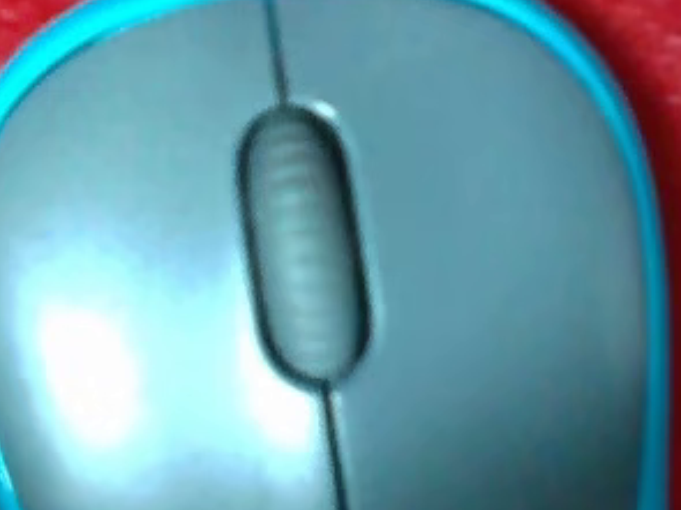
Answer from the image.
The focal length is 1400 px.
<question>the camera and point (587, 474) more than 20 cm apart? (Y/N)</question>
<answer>N</answer>
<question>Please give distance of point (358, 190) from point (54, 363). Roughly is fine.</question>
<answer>about 3 cm</answer>
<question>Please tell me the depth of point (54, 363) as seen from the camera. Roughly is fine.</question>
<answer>about 11 cm</answer>
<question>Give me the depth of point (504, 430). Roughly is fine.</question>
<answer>about 11 cm</answer>
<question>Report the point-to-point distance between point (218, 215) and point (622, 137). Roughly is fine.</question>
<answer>about 3 cm</answer>
